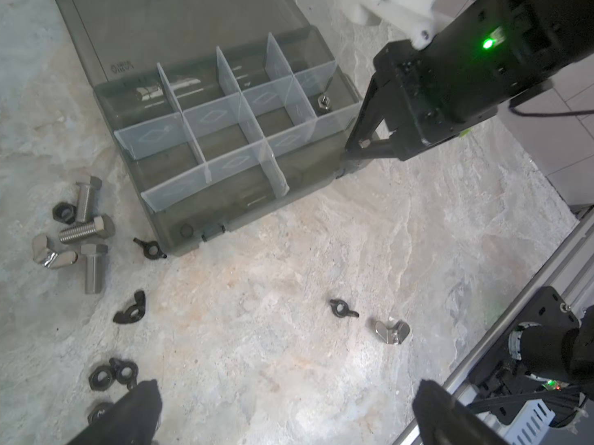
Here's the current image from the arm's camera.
(1) How far to the left or right of where the gripper is pointing is the black hex nut at pixel (62, 212) in centimetres?
Solution: About 25.1cm left, I think.
(2) How much more forward travel do the fingers need to be level with the black hex nut at pixel (62, 212) in centimetres?
Solution: About 23.0cm along the axis.
(3) How do I reposition the tool tip sideways and up or down so it's aimed at the screw at pixel (90, 183) in centimetres?
Solution: The move is 21.6cm left and 0.1cm up.
(4) Tell me the distance from the camera to the screw at pixel (90, 183). Answer in centimetres.
Solution: Maybe 30.4cm.
